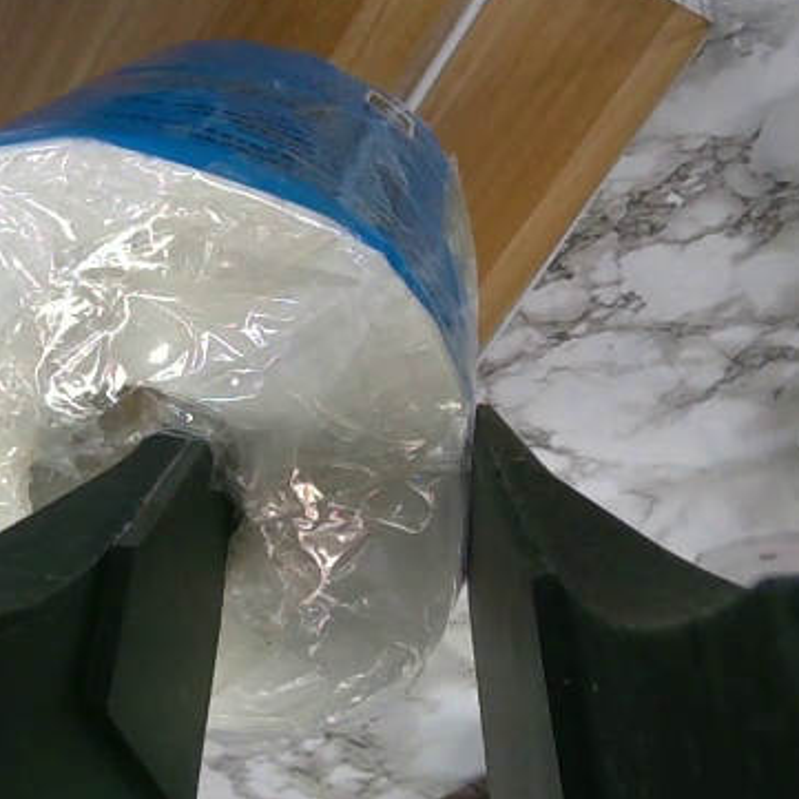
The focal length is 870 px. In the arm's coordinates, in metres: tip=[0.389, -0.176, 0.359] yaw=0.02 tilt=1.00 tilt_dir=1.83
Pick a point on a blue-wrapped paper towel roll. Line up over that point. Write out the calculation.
Blue-wrapped paper towel roll: at (156, 330)
Spot straight below the gripper: (356, 425)
Gap right in the picture: about -0.014 m
Gap up in the picture: about 0.014 m
Picture right, in the arm's axes = (cos(yaw), sin(yaw)) = (cos(0.02), sin(0.02)) = (1.000, 0.020)
Picture up, in the arm's axes = (-sin(yaw), cos(yaw)) = (-0.020, 1.000)
Move = gap right * picture right + gap up * picture up = -0.014 * (1.000, 0.020) + 0.014 * (-0.020, 1.000) = (-0.014, 0.014) m
New position = tip + move = (0.389, -0.176) + (-0.014, 0.014) = (0.375, -0.162) m
Length of the move = sqrt((-0.014)^2 + 0.014^2) = 0.01980 m
Already lined up (within 0.02 m)? 0.01980 < 0.02, so yes
